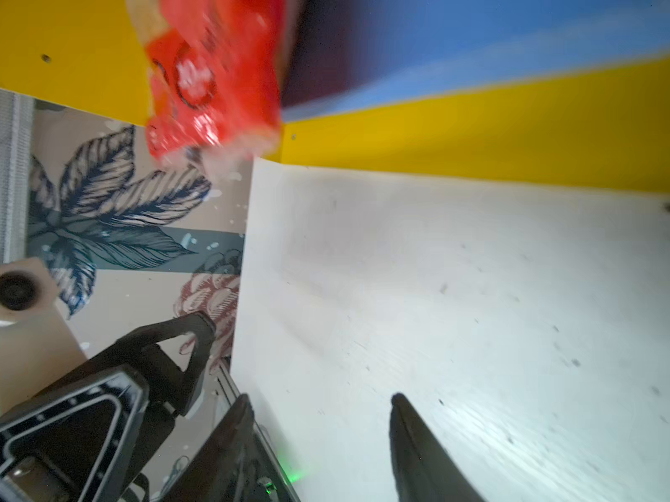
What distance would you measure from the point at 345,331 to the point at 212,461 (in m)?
0.24

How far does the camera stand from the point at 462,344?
200 millimetres

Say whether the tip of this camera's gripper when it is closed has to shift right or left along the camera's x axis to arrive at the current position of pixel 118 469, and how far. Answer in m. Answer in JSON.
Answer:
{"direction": "left", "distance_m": 0.092}

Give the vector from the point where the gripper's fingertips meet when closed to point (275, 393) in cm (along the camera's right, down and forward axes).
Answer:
(-8.3, 14.8, 32.0)

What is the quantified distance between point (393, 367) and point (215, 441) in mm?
198

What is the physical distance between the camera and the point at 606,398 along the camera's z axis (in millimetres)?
143

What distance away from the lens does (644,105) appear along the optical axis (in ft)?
0.43

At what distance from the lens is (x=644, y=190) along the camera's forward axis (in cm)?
13.6

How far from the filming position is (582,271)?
153 millimetres

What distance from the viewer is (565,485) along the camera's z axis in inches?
6.05

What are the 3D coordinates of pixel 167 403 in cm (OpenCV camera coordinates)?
(-11.4, 9.7, 18.8)

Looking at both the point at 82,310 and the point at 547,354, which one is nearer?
the point at 547,354

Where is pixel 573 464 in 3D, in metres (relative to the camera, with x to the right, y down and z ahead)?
(0.121, 0.102, 0.152)

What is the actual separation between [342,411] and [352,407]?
1.8 centimetres

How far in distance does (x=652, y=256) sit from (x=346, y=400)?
24.9cm

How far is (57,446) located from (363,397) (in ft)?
0.72

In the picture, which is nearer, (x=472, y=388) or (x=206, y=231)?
(x=472, y=388)

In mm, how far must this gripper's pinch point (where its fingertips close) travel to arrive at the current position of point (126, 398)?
89

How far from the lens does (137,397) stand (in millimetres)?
118

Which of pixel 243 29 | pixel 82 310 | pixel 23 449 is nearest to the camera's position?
pixel 243 29

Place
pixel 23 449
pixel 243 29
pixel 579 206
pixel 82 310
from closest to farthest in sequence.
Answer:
pixel 243 29, pixel 23 449, pixel 579 206, pixel 82 310

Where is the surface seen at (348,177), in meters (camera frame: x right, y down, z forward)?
(0.014, -0.076, 0.308)

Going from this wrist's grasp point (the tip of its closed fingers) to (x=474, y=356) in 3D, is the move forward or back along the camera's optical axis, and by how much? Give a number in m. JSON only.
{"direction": "forward", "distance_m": 0.098}

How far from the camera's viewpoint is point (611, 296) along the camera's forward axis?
0.14m

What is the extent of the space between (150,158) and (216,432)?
0.56 metres

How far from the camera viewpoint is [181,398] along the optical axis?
186mm

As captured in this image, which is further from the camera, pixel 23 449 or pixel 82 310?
pixel 82 310
